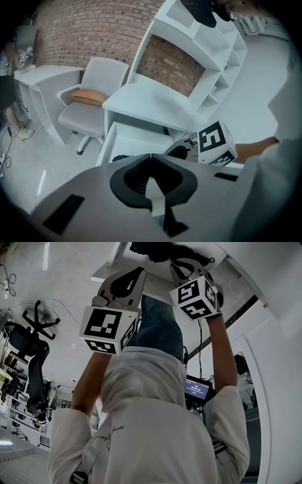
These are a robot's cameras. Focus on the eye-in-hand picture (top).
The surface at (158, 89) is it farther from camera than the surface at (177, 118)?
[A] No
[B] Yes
B
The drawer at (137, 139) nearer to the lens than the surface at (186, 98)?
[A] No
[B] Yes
B
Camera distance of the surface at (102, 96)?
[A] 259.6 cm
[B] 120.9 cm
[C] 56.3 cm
C
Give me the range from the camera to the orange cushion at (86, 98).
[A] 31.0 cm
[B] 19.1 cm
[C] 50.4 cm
C
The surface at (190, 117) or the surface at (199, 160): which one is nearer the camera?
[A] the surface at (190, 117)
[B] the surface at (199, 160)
B
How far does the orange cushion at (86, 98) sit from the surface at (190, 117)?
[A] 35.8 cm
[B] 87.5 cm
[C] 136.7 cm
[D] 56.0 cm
B
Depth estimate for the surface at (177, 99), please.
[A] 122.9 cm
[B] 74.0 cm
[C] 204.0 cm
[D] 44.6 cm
B
